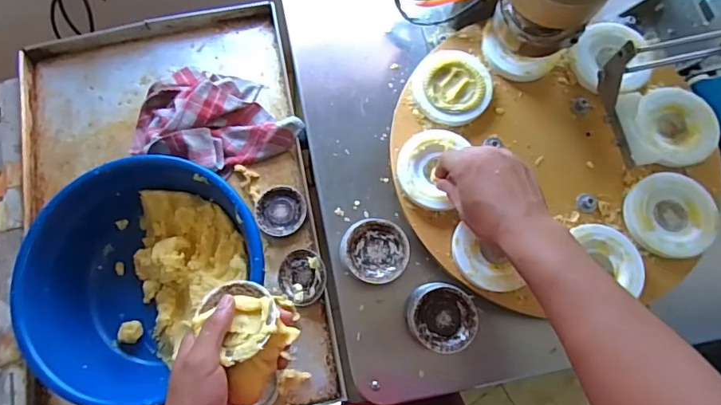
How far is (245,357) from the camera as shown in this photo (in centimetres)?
43.8

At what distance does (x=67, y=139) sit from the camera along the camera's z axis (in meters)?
0.732

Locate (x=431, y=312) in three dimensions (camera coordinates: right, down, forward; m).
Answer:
(0.082, 0.129, 0.597)

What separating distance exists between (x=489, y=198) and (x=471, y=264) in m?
0.131

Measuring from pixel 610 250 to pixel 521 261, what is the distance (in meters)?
0.197

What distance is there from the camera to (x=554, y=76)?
2.132ft

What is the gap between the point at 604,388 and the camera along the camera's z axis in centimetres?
38.7

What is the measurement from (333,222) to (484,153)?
9.13 inches

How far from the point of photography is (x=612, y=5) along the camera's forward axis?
0.722 meters

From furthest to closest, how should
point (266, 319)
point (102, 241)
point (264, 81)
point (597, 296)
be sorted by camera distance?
point (264, 81), point (102, 241), point (266, 319), point (597, 296)

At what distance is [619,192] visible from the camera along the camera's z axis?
61.8 cm

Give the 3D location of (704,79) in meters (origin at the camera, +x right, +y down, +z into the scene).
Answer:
(0.441, -0.160, 0.654)

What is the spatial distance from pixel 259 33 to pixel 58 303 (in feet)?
1.594

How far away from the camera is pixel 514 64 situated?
0.642 m

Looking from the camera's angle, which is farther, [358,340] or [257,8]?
[257,8]

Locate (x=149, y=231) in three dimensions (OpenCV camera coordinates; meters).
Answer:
(-0.302, 0.041, 0.697)

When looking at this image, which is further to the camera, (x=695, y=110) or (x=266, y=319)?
(x=695, y=110)

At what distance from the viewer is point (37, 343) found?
577 millimetres

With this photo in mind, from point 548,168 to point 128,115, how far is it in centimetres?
61.3

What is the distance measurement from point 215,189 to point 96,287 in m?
0.229

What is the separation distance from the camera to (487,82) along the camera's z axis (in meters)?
0.633

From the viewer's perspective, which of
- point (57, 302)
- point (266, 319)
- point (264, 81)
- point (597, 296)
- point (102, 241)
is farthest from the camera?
point (264, 81)
